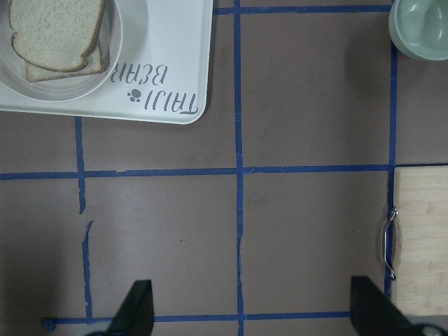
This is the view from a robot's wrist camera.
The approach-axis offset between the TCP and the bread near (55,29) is 11.9 in.
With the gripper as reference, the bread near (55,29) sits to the left.
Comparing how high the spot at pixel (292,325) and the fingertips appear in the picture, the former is lower.
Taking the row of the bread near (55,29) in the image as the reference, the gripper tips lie below it.
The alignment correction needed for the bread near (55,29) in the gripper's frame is 9.6 in left and 8.4 in up.
